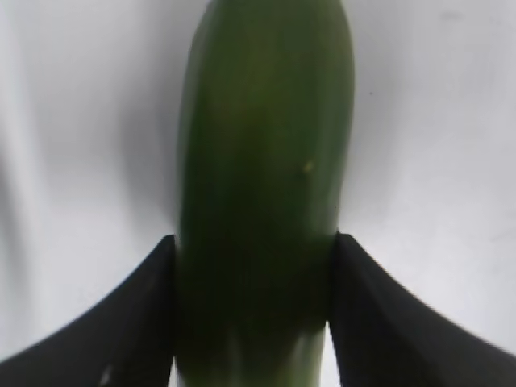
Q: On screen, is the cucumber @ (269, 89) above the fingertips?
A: Yes
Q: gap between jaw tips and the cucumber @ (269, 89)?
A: Roughly 6 centimeters
